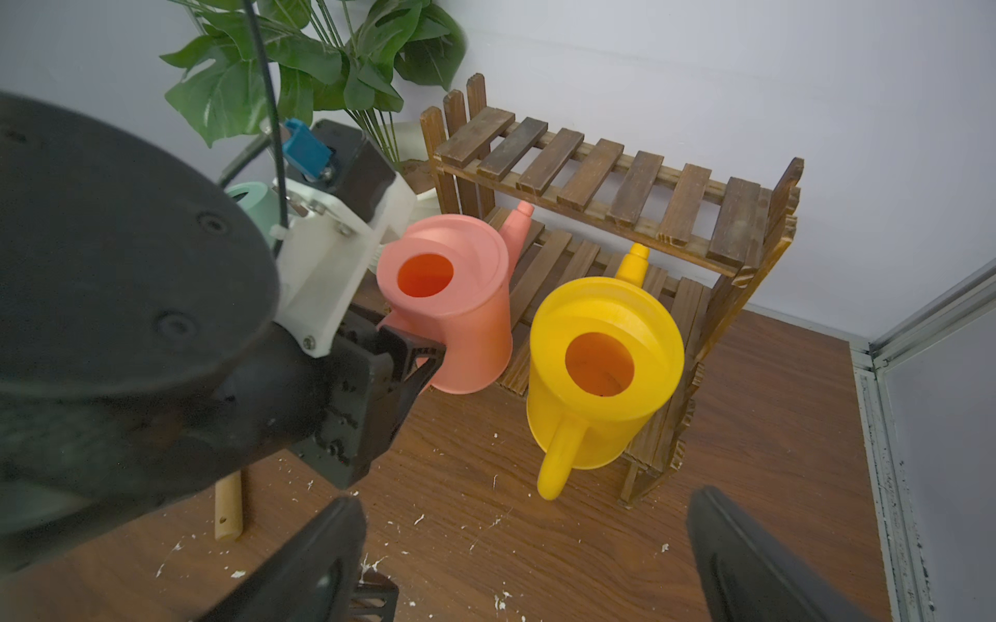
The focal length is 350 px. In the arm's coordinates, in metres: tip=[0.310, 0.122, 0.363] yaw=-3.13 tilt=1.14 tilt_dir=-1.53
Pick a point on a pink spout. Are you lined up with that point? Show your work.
Pink spout: at (513, 231)
Going straight down, the gripper lands at: (534, 588)
Error right in the picture ≈ -0.009 m
Error up in the picture ≈ 0.228 m
Picture right, in the arm's axes = (cos(yaw), sin(yaw)) = (cos(-3.13), sin(-3.13)) = (-1.000, -0.012)
Picture up, in the arm's axes = (-sin(yaw), cos(yaw)) = (0.012, -1.000)
Move = error right * picture right + error up * picture up = -0.009 * (-1.000, -0.012) + 0.228 * (0.012, -1.000) = (0.012, -0.228) m
New position = tip + move = (0.310, 0.122) + (0.012, -0.228) = (0.322, -0.106) m
Distance to move = sqrt(0.012^2 + (-0.228)^2) = 0.228 m
Lined up (within 0.02 m)? 0.228 >= 0.02, so no
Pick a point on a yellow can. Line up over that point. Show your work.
Yellow can: at (607, 351)
Going straight down, the gripper lands at: (534, 588)
Error right in the picture ≈ 0.053 m
Error up in the picture ≈ 0.104 m
Picture right, in the arm's axes = (cos(yaw), sin(yaw)) = (cos(-3.13), sin(-3.13)) = (-1.000, -0.012)
Picture up, in the arm's axes = (-sin(yaw), cos(yaw)) = (0.012, -1.000)
Move = error right * picture right + error up * picture up = 0.053 * (-1.000, -0.012) + 0.104 * (0.012, -1.000) = (-0.052, -0.105) m
New position = tip + move = (0.310, 0.122) + (-0.052, -0.105) = (0.258, 0.017) m
Distance to move = sqrt((-0.052)^2 + (-0.105)^2) = 0.117 m
Already lined up (within 0.02 m)? 0.117 >= 0.02, so no
